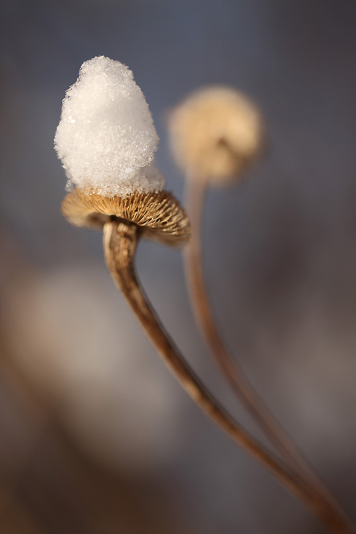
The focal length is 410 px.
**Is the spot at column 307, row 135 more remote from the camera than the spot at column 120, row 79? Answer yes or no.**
yes

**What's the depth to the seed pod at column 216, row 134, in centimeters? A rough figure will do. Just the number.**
5

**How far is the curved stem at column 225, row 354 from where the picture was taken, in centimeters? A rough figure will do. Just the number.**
6

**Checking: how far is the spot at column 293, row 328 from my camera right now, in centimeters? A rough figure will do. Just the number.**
7

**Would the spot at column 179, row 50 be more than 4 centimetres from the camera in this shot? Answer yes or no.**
yes

